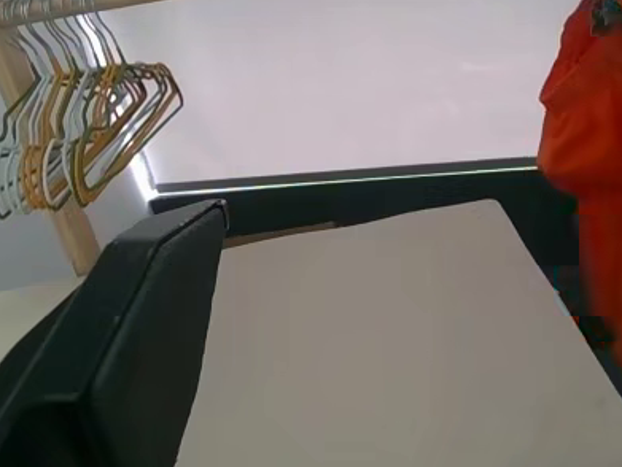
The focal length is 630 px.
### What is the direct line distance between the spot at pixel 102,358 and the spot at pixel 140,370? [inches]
0.3 inches

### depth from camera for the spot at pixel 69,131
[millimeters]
713 millimeters

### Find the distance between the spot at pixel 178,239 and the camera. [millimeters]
85 millimeters

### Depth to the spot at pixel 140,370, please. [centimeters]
7.3 centimeters

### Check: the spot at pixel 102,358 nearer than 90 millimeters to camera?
yes

